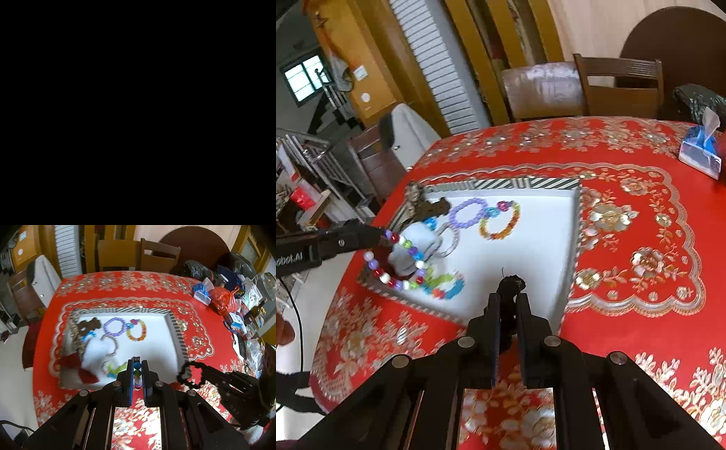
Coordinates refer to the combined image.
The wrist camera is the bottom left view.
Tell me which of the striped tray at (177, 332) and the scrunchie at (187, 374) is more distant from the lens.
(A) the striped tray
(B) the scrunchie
A
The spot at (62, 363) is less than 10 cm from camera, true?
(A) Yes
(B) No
B
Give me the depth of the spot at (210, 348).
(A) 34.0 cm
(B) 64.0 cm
A
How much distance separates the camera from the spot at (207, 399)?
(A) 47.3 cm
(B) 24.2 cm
B
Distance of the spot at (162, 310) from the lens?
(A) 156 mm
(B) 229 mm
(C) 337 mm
C
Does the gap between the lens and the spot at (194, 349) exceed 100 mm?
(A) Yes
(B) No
A
